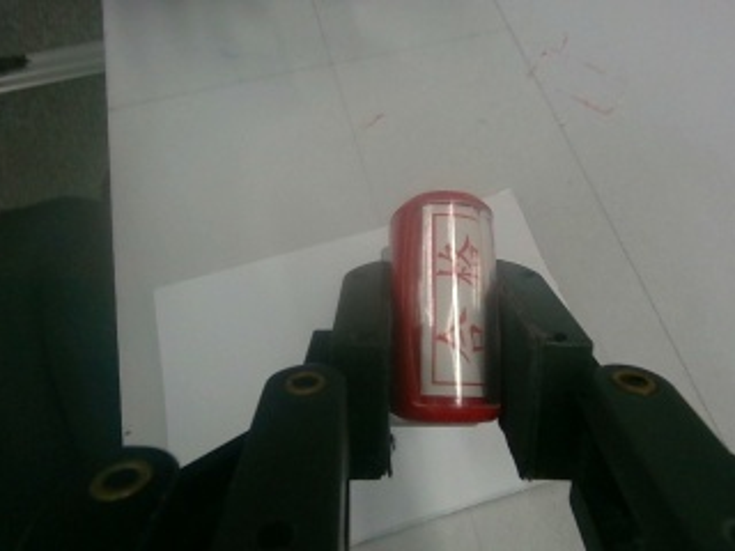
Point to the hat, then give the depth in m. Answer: I can't find the hat in this picture.
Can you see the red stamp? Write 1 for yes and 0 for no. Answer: 1
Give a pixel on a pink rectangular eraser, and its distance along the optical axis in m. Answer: I don't see a pink rectangular eraser.
